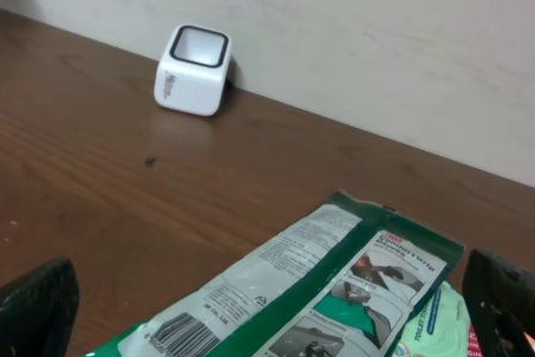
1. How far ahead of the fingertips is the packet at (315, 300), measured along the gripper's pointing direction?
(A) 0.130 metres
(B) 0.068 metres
(A) 0.130 metres
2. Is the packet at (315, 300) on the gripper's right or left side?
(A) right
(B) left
(A) right
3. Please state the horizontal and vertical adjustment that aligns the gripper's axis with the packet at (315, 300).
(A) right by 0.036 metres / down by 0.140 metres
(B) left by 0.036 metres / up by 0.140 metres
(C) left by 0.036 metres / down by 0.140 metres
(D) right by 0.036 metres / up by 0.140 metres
(A) right by 0.036 metres / down by 0.140 metres
